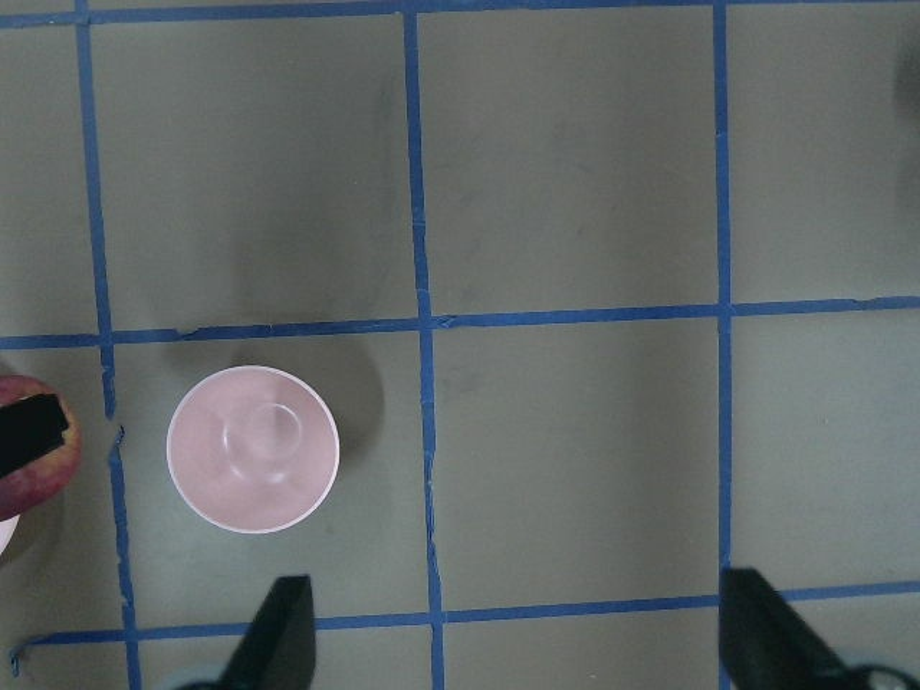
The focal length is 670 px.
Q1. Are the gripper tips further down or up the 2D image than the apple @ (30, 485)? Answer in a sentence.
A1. In the 2D image, the gripper tips appear further down.

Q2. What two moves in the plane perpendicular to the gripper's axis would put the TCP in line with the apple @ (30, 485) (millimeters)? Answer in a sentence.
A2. Aligning the claw with the apple @ (30, 485) in the tool frame takes 253 mm left and 40 mm down.

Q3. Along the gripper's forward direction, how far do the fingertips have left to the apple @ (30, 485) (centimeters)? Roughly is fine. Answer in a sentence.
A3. Only counting the approach direction, the apple @ (30, 485) is forward of the fingertip plane by 20 cm.

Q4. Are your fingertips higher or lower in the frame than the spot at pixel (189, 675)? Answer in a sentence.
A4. The fingertips are higher in the frame.

